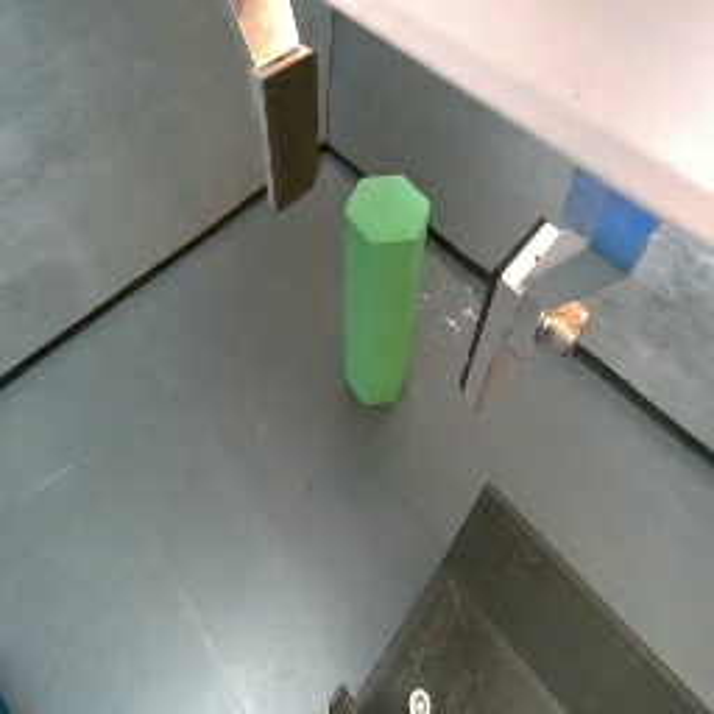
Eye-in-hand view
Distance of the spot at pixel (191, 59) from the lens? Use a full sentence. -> The spot at pixel (191, 59) lies at roughly 32.5 cm from the camera.
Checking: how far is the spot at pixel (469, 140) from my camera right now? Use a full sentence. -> Seen from the camera, the spot at pixel (469, 140) lies at a depth of 32.2 cm.
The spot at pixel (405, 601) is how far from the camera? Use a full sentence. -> From the viewpoint of this photo, the spot at pixel (405, 601) is 22.1 cm away.
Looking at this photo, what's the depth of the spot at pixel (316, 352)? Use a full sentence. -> Relative to the camera, the spot at pixel (316, 352) sits at a depth of 29.3 cm.
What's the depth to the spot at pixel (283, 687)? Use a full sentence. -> The photo places the spot at pixel (283, 687) at a depth of 20.3 cm.
